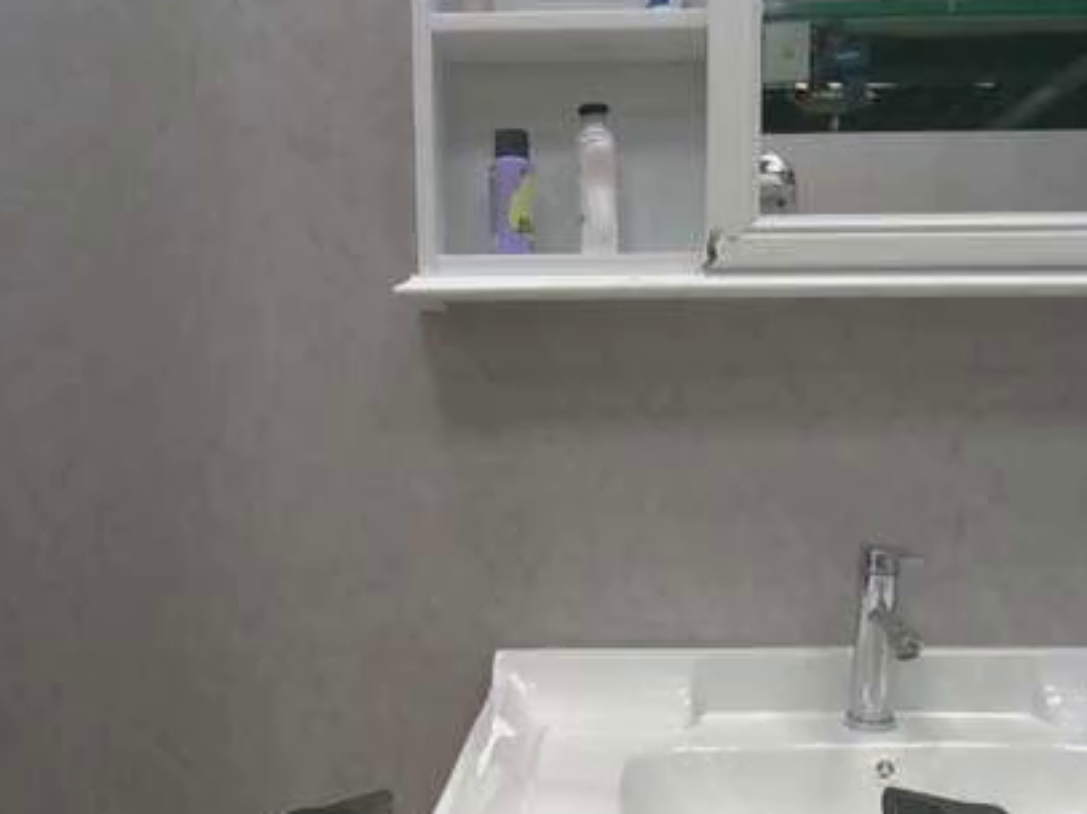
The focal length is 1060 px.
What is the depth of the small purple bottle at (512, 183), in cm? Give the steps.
Real size ~ 11.4 cm
Endpoints: (512, 129), (512, 253)
Size in the image = 253 - 129 = 124 px
Depth = focal length * real size / size in the image = 1060 * 11.4 / 124 = 97.5 cm
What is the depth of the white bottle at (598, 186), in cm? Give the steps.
Real size ~ 13.7 cm
Endpoints: (596, 102), (600, 252)
Size in the image = sqrt((600 - 596)**2 + (252 - 102)**2) = 150 px
Depth = focal length * real size / size in the image = 1060 * 13.7 / 150 = 96.8 cm
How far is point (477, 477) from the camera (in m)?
1.08
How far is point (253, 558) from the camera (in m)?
1.10
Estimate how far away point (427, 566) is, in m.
1.10
